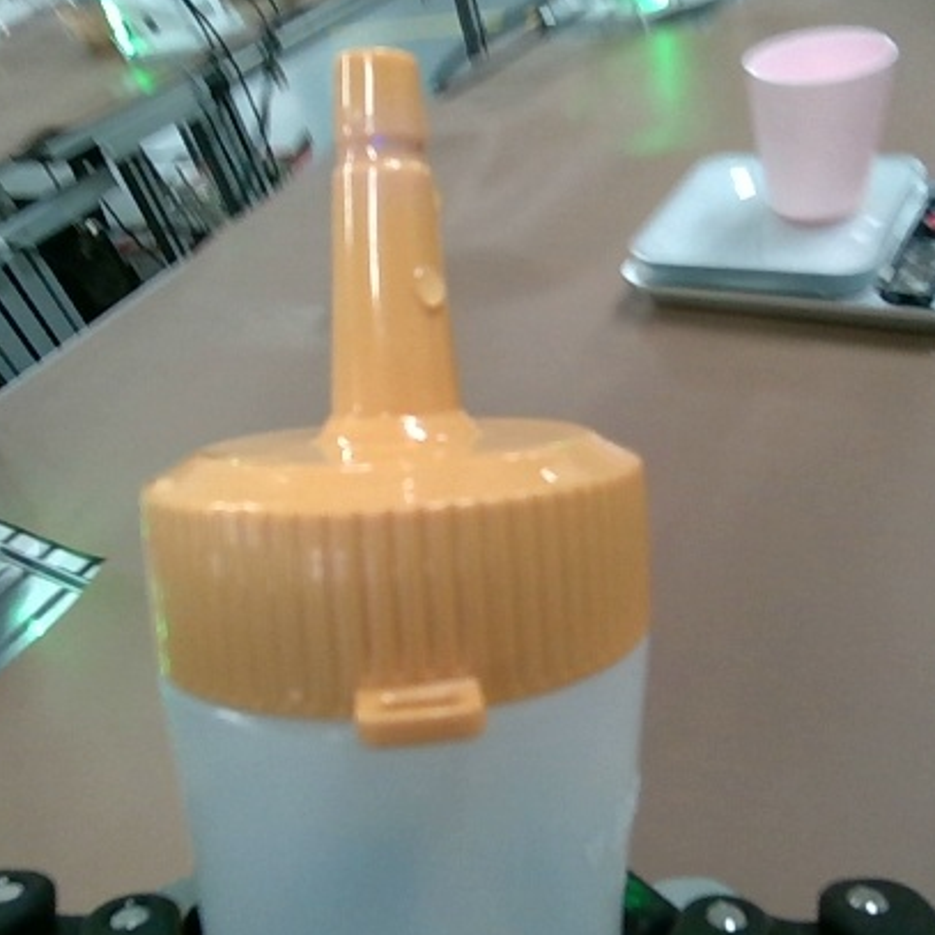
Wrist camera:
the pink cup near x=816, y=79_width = 6.7 cm
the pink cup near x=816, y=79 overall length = 10.2 cm
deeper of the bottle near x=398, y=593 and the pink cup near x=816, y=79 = the pink cup
